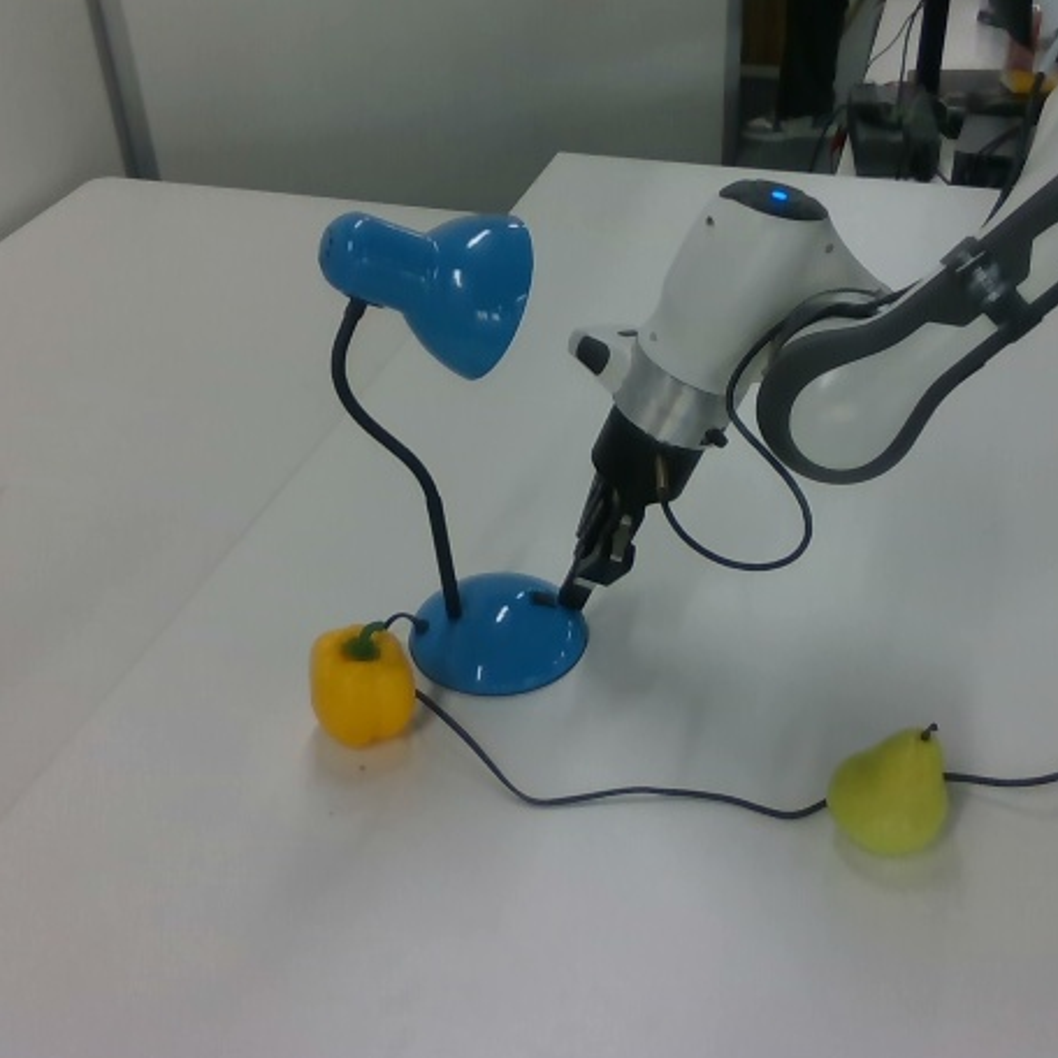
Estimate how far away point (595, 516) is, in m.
1.042
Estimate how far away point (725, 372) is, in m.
0.950
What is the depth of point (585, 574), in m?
1.045
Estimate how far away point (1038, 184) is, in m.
0.814
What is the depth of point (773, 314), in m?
0.928
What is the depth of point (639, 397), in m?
0.972
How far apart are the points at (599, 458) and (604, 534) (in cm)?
5.8
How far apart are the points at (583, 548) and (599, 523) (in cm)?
2.8
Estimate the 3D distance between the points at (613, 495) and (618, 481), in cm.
2.8
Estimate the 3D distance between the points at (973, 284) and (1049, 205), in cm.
5.9
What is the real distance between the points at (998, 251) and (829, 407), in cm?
13.0
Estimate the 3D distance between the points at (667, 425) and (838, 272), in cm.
15.2
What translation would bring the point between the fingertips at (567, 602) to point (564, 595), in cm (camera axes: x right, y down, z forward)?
-0.2, -0.6, -1.5
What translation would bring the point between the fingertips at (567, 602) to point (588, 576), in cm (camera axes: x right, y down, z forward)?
1.5, -2.2, -5.3
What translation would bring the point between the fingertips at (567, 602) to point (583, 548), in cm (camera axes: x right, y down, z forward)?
1.2, -4.2, -4.8
